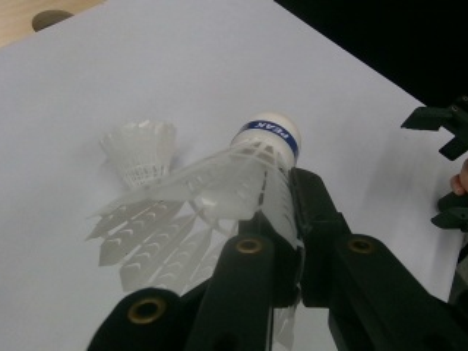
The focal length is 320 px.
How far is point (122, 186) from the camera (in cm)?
27.8
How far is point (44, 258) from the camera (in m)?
0.237
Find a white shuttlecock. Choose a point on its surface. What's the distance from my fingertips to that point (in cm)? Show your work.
Where the fingertips would meet: at (283, 196), depth ≈ 11.4 cm
White shuttlecock: at (138, 144), depth ≈ 25.0 cm
Ahead = object depth - fingertip depth = 25.0 - 11.4 = 13.6 cm
Right of the fingertips ≈ -10.3 cm
Down from the fingertips ≈ -3.2 cm
Total distance = √(ahead² + right² + down²) = √(13.6² + (-10.3)² + (-3.2)²) = 17.4 cm
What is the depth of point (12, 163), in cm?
26.0
